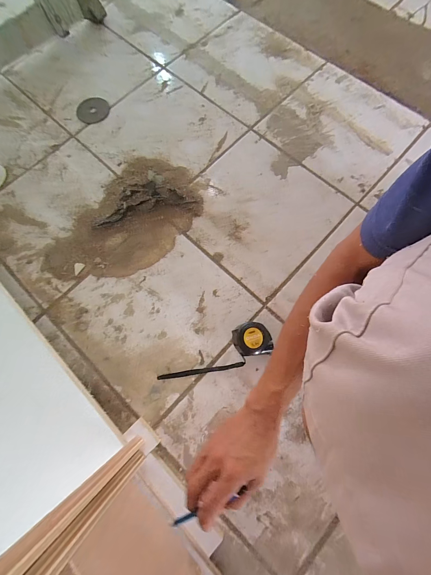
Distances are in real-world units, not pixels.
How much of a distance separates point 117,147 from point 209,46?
1.273 ft

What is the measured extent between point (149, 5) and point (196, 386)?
3.357 feet

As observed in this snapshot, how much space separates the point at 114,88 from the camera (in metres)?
0.66

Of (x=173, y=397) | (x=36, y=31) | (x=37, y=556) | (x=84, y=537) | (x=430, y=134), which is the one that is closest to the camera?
(x=37, y=556)

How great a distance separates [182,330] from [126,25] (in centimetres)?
85.5

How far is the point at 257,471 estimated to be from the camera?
12.08 inches

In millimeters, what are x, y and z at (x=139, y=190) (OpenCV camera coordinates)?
(-166, -211, 568)

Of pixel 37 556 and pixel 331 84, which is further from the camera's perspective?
pixel 331 84

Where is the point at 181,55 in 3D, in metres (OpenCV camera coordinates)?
(-0.089, -0.617, 0.690)

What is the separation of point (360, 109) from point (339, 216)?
294mm

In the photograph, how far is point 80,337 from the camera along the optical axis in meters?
0.49

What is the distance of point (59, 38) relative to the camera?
679mm

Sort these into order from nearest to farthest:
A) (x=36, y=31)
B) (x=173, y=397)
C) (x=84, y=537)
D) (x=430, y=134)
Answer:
1. (x=84, y=537)
2. (x=173, y=397)
3. (x=430, y=134)
4. (x=36, y=31)

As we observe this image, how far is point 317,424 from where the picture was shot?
0.408 ft

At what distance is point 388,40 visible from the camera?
2.238ft

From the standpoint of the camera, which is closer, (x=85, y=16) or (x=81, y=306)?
(x=81, y=306)

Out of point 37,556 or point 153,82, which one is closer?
point 37,556

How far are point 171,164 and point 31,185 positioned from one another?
316 millimetres

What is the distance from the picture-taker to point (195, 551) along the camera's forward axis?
1.107ft

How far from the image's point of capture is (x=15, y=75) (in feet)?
2.18

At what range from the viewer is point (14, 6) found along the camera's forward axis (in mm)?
717

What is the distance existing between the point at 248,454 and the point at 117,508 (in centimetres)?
15.6

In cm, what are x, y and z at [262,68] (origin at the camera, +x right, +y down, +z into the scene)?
(12.2, -56.6, 66.9)
